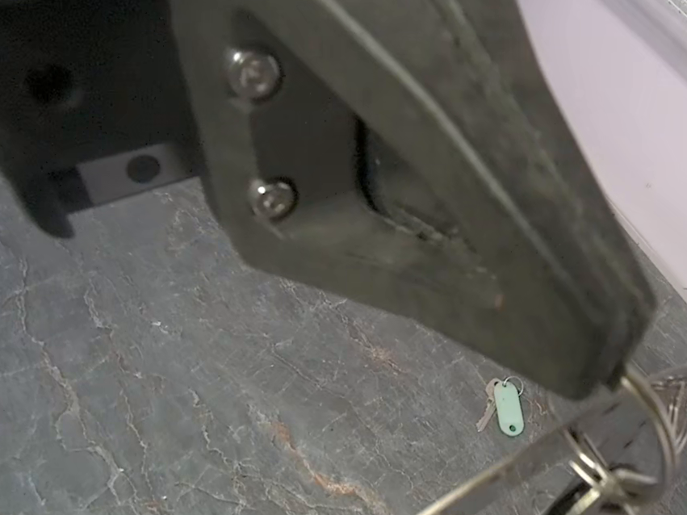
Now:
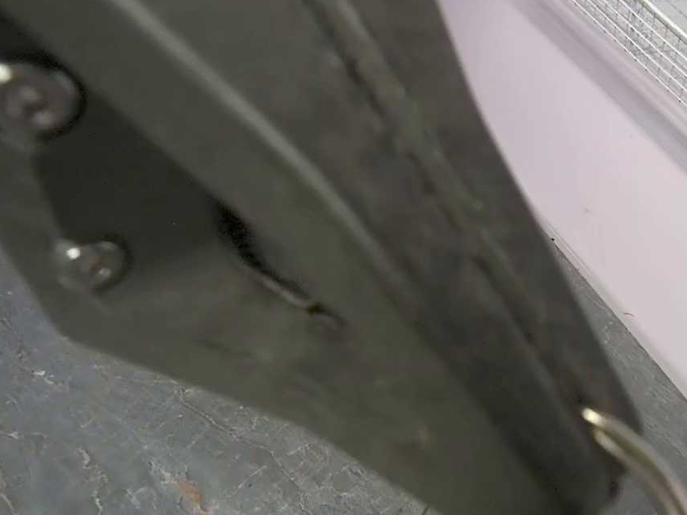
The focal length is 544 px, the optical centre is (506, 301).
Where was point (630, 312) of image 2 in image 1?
out of view
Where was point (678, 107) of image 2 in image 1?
out of view
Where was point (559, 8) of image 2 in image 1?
out of view
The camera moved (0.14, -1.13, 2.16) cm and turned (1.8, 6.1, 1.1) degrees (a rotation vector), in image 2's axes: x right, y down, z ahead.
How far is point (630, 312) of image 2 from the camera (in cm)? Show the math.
Same point in image 1: out of view, so can't triangulate
Estimated depth ≈ 65.8 cm
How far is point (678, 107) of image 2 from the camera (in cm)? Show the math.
Same point in image 1: out of view, so can't triangulate
Estimated depth ≈ 57.0 cm
